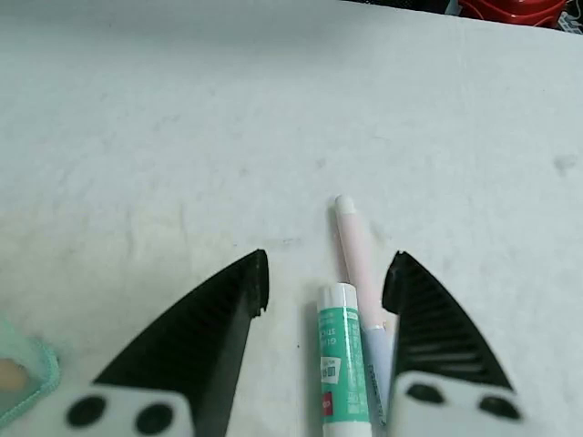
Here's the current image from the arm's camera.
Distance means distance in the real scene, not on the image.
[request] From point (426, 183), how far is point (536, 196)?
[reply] 9.2 cm
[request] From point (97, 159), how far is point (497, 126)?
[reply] 35.6 cm
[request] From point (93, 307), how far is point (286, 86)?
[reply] 25.7 cm
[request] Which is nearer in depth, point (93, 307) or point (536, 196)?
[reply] point (93, 307)
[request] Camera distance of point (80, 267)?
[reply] 27.3 cm
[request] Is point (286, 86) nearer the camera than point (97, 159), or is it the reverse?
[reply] point (97, 159)
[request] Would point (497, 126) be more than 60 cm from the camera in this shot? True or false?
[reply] false
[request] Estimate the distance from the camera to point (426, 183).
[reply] 34.2 cm
